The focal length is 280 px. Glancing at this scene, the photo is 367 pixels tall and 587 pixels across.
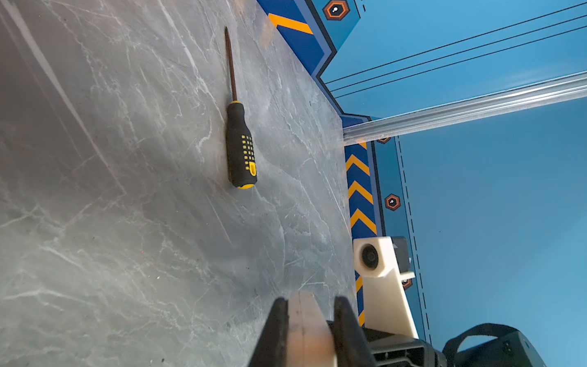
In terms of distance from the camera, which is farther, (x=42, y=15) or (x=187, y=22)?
(x=187, y=22)

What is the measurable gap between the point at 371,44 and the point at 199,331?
1.721ft

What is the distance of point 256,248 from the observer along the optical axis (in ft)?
1.140

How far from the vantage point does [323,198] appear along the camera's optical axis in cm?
58.0

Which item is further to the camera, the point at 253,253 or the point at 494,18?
the point at 494,18

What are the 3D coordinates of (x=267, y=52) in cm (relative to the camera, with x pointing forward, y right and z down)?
(43.4, -4.1, -20.0)

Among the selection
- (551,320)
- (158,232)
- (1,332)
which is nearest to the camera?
(1,332)

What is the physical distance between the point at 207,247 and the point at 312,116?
38.7 centimetres

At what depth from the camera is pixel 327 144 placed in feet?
2.134

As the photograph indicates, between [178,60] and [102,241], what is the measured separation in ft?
0.539

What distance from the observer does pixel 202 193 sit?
278 mm

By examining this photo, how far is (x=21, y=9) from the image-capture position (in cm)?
16.5

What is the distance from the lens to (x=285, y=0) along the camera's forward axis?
0.426m

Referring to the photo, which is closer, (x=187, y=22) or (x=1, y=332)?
(x=1, y=332)

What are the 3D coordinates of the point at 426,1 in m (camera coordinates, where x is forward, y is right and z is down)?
(0.429, 0.226, -0.290)

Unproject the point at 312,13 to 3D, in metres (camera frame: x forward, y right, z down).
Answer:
(0.453, 0.034, -0.276)

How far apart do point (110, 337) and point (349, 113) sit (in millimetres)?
715

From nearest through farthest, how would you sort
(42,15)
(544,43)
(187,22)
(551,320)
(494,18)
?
(42,15), (187,22), (494,18), (544,43), (551,320)

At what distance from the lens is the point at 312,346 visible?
0.249 ft

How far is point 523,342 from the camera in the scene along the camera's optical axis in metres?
0.216

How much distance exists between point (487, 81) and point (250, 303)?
719 mm

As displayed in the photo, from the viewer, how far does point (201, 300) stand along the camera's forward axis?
0.264m

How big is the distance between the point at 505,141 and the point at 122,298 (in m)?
0.855
